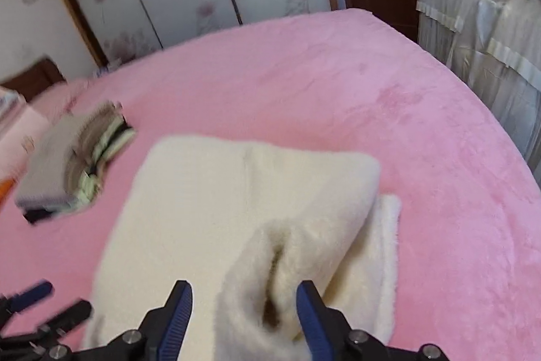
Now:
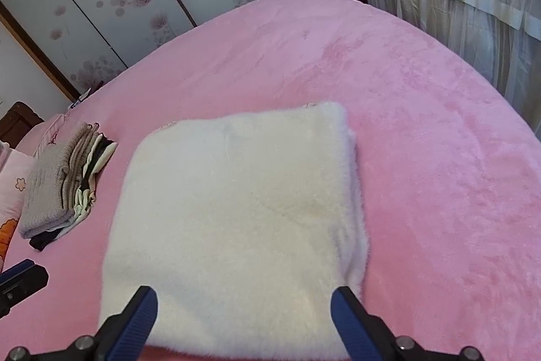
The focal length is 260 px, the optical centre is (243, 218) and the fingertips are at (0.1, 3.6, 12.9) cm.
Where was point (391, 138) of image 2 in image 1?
[437, 222]
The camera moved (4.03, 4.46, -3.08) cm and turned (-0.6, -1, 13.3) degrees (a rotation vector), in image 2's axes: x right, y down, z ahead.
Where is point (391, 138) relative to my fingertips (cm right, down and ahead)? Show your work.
In image 1: (437, 222)
Lens distortion: too large to triangulate
Depth by eye ≈ 25.0 cm
Right of the camera ≈ 16.7 cm
Down from the camera ≈ -9.0 cm
From the fingertips = (right, down, depth) - fingertips = (16.7, -9.0, 25.0) - (0.1, 3.6, 12.9) = (16.6, -12.6, 12.1) cm
Is that point where the fingertips would close? no
